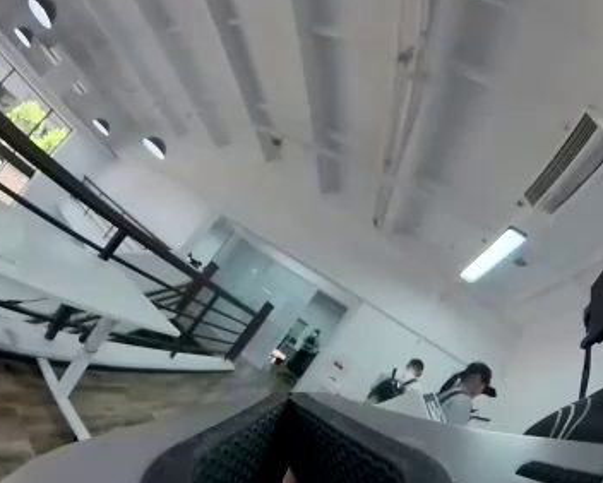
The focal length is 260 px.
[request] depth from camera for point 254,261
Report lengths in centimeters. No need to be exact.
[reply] 752 cm
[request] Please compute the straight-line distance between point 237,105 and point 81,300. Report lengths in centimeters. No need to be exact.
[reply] 582 cm
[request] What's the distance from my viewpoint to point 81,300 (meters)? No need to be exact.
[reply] 0.76 m
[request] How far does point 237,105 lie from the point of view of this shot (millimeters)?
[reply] 5489 mm
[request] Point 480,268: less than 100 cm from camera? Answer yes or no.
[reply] No
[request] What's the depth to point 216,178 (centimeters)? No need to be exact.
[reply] 678 cm
